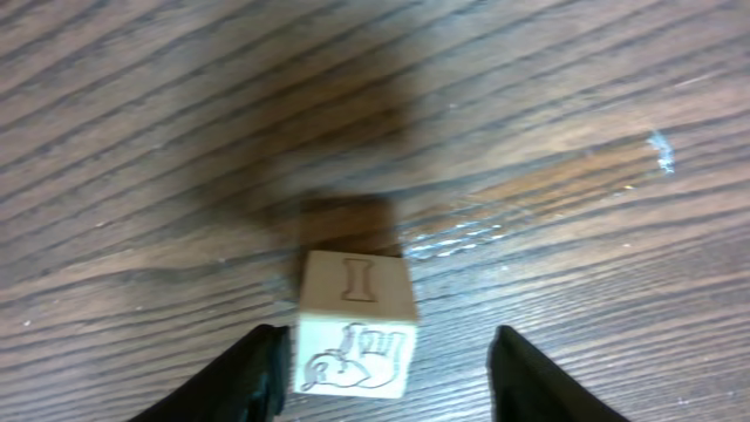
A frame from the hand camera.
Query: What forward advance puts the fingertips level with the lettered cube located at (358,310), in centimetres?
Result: 0.5 cm
